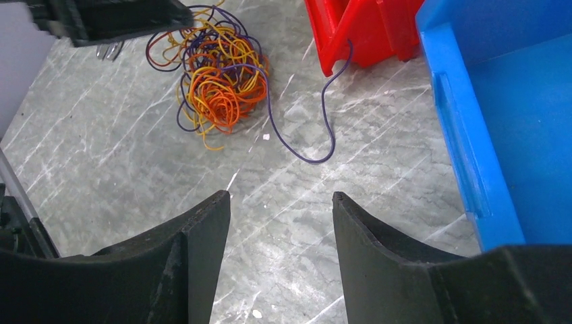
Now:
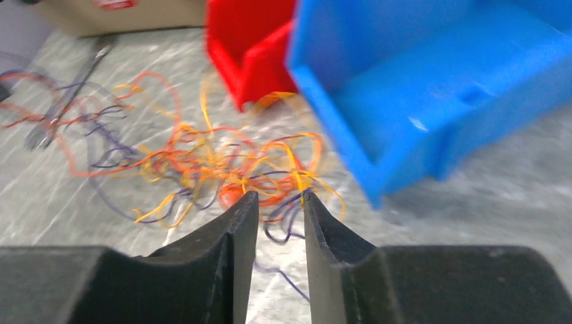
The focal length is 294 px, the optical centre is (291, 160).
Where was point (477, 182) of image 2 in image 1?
out of view
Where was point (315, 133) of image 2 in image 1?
[427, 127]
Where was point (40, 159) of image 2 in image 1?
[108, 73]
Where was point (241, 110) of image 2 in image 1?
[330, 71]
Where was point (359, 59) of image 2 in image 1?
[548, 20]
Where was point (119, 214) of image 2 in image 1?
[173, 160]
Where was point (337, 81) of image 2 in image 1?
[488, 52]
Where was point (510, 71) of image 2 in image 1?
out of view
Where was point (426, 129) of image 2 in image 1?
out of view
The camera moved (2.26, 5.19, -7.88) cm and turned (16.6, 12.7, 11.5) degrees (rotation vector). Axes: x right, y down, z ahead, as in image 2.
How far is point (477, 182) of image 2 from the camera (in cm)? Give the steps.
In image 1: out of view, so can't triangulate
Depth by eye ≈ 22.9 cm
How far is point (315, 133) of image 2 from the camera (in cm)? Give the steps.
In image 1: (427, 127)
Lens distortion: small
With the camera's turn undone = (427, 127) rotated by (-16.6, -12.7, -11.5) degrees = (354, 193)
Parallax in y = 193 − 133 = 60 px
Pixels from centre = 193 − 160 = 33 px
Depth = (focal length × move down − pixels from centre × move ahead) / parallax = (294 × 5.19 − 33 × (-7.88)) / 60 = (1525.86 − (-260.04)) / 60 = 1785.9 / 60 = 29.8 cm
